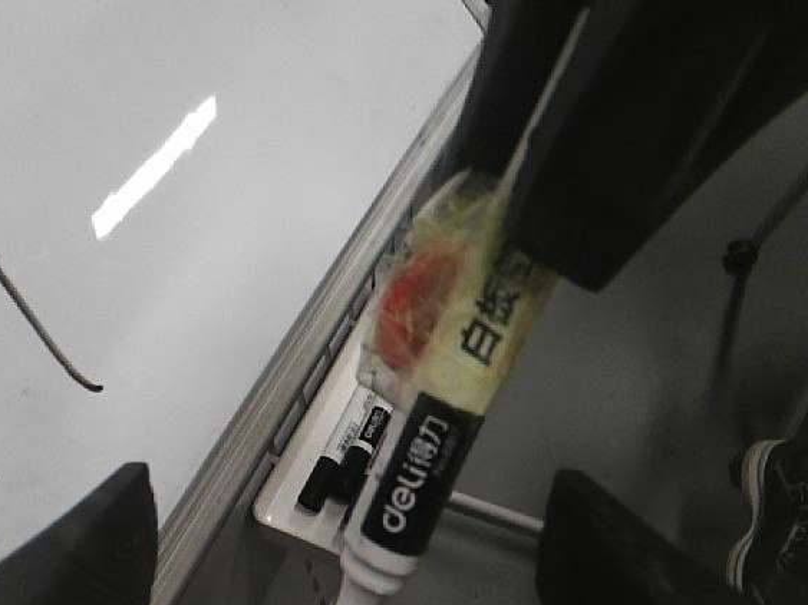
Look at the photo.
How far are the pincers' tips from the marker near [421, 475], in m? 0.022 meters
